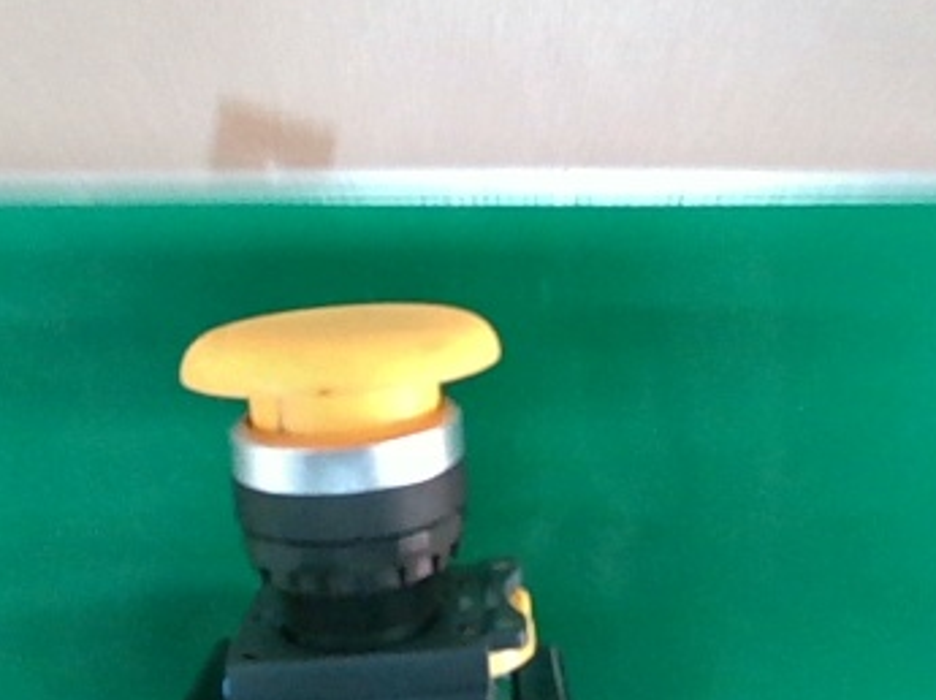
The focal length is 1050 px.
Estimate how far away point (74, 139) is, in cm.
25.4
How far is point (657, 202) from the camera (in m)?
0.183
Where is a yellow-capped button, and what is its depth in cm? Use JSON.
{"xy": [332, 375], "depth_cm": 13.0}
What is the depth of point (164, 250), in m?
0.186
